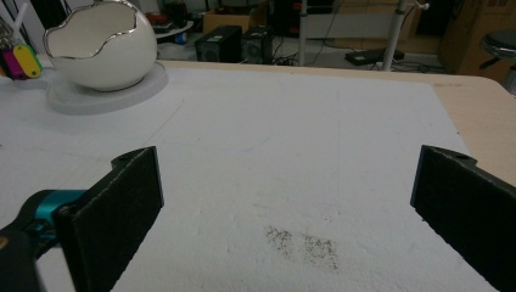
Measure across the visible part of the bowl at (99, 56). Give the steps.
Physical span ≈ 12.9 cm
Edge pixels: (53, 66), (151, 29)
Span in the image = √((151 − 53)² + (66 − 29)²) = 105 px
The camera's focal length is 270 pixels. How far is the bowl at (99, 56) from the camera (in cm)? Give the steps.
Depth = focal length × physical span ÷ span in the image = 270 × 12.9 ÷ 105 = 33.2 cm
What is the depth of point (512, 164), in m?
0.25
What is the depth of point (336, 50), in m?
2.28
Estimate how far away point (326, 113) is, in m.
0.32
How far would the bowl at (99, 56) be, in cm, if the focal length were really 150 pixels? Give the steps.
Depth = focal length × physical span ÷ span in the image = 150 × 12.9 ÷ 105 = 18.4 cm
